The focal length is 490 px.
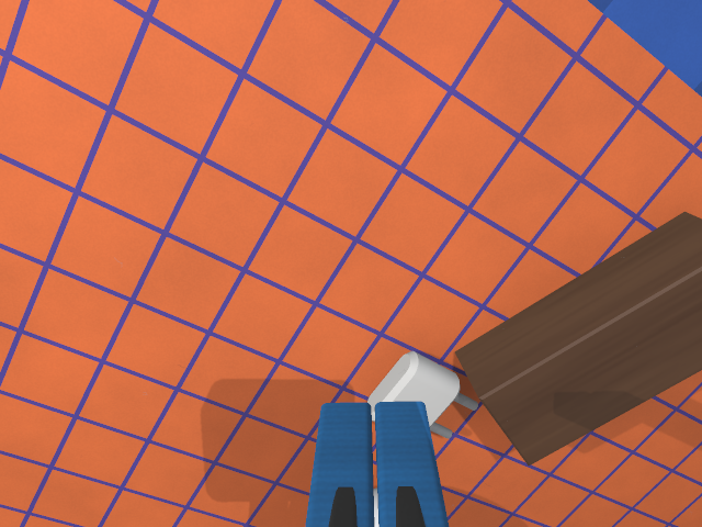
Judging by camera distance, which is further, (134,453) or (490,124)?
(134,453)

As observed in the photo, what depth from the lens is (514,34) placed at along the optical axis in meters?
0.166

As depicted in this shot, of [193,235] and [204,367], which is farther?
[204,367]

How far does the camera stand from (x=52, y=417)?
0.210m

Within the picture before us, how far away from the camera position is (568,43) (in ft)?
0.556

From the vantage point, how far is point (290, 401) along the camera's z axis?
8.67 inches

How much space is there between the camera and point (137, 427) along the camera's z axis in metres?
0.217

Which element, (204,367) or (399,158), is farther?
(204,367)

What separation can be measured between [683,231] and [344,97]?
5.64 inches

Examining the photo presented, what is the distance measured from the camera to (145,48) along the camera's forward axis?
0.156 metres

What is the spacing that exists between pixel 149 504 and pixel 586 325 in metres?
0.215

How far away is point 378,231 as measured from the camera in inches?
7.51

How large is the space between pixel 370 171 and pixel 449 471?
16.2 cm

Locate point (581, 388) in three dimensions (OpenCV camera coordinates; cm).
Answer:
(9.1, 4.9, 19.2)

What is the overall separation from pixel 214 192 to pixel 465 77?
98 mm

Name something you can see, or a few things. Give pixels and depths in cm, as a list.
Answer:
- charger (423,387): 20.6 cm
- block (595,343): 18.4 cm

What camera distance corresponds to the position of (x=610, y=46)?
0.172m

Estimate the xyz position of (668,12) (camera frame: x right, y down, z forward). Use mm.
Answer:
(110, -87, 170)
